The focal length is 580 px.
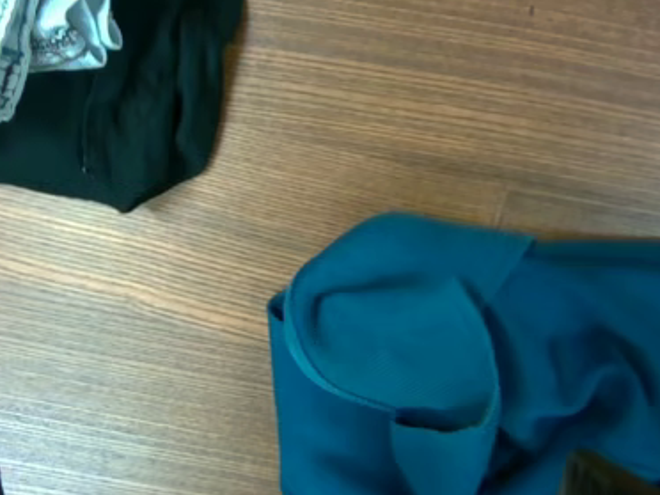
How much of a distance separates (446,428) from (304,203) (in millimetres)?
125

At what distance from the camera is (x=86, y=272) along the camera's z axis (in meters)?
0.277

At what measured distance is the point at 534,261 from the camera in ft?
0.897

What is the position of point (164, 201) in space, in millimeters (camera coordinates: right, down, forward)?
(-81, -22, 275)

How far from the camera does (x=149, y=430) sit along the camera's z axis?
28.9 centimetres

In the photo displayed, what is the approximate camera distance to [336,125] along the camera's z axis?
0.273 meters

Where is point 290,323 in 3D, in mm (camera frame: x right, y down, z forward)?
(-19, 36, 266)

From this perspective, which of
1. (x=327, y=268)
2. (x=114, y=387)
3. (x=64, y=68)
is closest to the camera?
(x=64, y=68)

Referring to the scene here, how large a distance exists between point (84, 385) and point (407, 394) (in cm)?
16.3

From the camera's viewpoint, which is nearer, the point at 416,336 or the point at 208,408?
the point at 416,336

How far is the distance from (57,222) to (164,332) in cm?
7.5

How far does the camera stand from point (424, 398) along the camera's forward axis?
0.880 feet

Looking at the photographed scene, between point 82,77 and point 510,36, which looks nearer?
point 82,77

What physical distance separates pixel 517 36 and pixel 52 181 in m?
0.217

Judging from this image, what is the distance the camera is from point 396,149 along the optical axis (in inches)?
10.85

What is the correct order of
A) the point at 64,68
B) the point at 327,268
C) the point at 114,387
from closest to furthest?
the point at 64,68
the point at 327,268
the point at 114,387

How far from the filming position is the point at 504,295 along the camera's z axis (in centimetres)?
27.0

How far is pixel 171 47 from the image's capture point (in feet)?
0.779

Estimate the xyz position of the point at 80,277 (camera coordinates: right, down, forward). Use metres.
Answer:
(-0.125, 0.015, 0.278)

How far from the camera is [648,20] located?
0.272 meters

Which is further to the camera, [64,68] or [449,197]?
[449,197]

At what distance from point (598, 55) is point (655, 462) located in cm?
18.8

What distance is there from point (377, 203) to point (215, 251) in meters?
0.081
